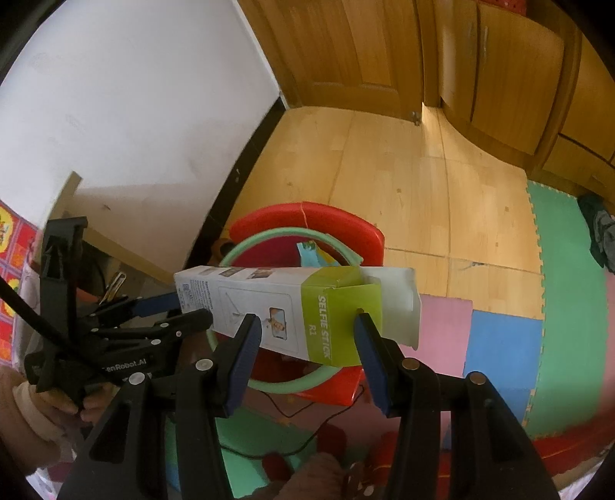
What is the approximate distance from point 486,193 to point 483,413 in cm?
102.1

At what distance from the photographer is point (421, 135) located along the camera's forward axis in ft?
3.104

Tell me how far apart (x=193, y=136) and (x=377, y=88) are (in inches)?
34.63

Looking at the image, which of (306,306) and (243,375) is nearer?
(243,375)

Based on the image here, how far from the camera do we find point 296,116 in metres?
1.298

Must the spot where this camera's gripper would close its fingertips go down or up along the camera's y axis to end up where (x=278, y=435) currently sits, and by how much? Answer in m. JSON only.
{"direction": "down", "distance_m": 0.565}

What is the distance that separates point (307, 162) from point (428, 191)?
0.574 meters

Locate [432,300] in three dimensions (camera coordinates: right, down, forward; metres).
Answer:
(0.397, 0.138, 0.673)

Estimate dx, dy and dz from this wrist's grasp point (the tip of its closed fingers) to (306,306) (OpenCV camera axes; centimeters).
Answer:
(-0.2, -1.1, -0.9)

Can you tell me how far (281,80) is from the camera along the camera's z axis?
106.9cm

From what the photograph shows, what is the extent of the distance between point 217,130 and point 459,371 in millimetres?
1357

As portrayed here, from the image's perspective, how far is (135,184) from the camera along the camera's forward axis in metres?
0.621

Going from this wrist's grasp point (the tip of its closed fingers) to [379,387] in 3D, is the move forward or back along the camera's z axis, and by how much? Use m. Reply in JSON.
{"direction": "back", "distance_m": 0.059}

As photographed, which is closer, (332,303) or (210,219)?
(332,303)

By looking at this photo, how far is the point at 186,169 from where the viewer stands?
0.826 meters

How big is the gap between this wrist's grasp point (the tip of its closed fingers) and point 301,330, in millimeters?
9

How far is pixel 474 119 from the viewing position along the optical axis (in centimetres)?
70.4

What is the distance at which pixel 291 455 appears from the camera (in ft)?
1.933

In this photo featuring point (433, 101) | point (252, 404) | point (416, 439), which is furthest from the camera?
point (433, 101)

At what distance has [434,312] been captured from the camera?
657 millimetres

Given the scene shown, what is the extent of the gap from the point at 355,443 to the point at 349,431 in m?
0.047

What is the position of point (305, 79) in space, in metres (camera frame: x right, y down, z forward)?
(-0.017, -0.955, 1.015)

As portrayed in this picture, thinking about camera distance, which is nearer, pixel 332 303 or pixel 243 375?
pixel 243 375

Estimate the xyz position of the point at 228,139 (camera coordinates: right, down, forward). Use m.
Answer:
(-0.395, -0.590, 1.035)

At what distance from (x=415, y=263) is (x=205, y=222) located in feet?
2.819

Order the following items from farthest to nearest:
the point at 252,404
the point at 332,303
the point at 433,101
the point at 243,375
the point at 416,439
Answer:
the point at 433,101
the point at 252,404
the point at 332,303
the point at 243,375
the point at 416,439

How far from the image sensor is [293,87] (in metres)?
1.099
